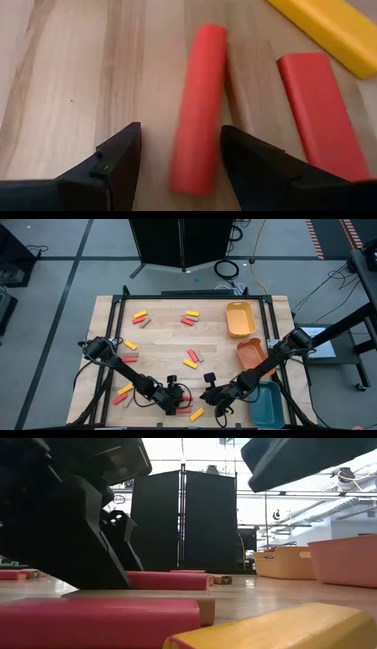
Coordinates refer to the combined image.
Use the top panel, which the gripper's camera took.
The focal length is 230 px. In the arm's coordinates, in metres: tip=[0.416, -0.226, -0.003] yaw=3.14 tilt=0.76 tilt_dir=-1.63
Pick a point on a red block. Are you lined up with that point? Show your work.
Red block: pixel (199, 109)
Where the gripper would land if it went straight down: (183, 137)
Offset right in the image ≈ 0.007 m
Offset up in the image ≈ 0.010 m
Image right, in the arm's axes = (cos(yaw), sin(yaw)) = (cos(3.14), sin(3.14)) = (-1.000, 0.002)
Image up, in the arm's axes = (-sin(yaw), cos(yaw)) = (-0.002, -1.000)
Move = offset right · image right + offset up · image up = 0.007 · (-1.000, 0.002) + 0.010 · (-0.002, -1.000) = (-0.007, -0.010) m
Goal = tip + move = (0.416, -0.226) + (-0.007, -0.010) = (0.409, -0.236) m
Length of the move = √((-0.007)² + (-0.010)²) = 0.012 m
Lined up (within 0.02 m)? 0.012 < 0.02, so yes
